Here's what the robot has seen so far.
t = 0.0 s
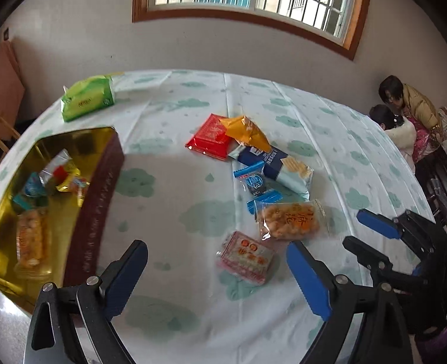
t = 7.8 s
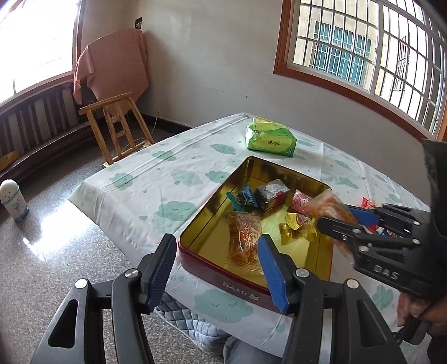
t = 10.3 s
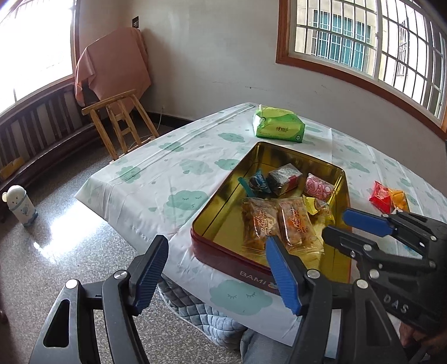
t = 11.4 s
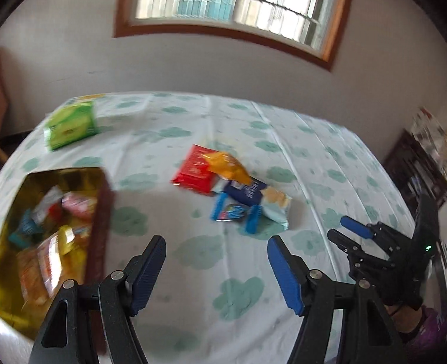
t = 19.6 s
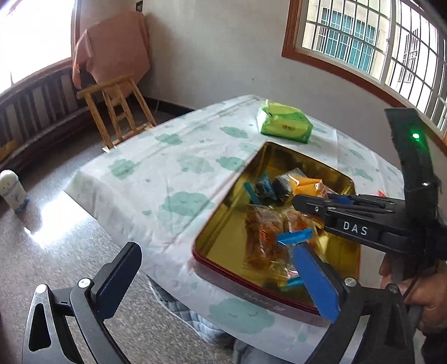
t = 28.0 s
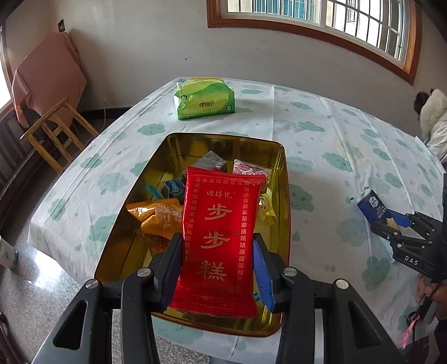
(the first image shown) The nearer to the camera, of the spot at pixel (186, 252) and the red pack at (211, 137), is the spot at pixel (186, 252).
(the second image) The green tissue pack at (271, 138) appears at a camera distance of 466 mm.
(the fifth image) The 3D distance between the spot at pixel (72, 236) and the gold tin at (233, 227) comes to 1058 mm.
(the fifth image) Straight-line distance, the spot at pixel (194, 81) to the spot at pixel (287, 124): 1503 mm.
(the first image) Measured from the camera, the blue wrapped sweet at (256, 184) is 211 mm away.
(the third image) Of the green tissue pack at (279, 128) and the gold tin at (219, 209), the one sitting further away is the green tissue pack.
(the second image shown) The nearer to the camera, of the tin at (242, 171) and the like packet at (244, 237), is the like packet.
